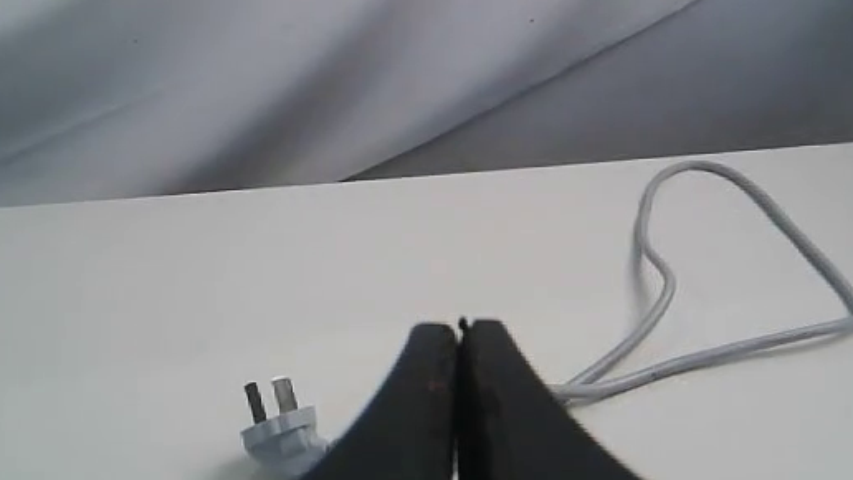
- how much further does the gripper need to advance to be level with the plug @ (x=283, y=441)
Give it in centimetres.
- roughly 21.9 cm
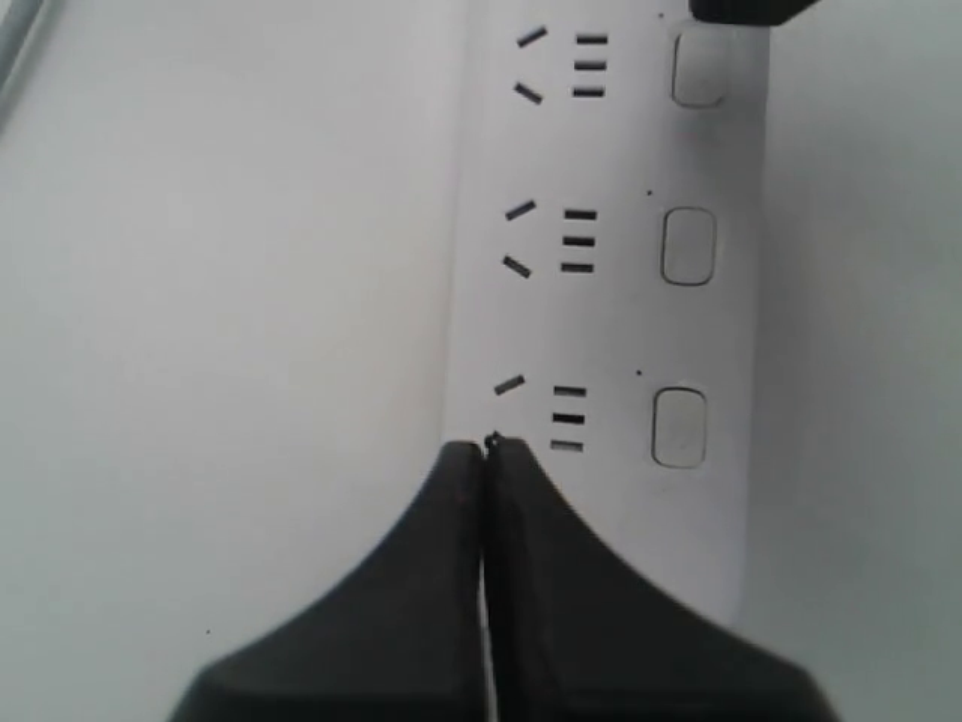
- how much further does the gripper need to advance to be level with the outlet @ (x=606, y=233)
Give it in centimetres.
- roughly 7.4 cm
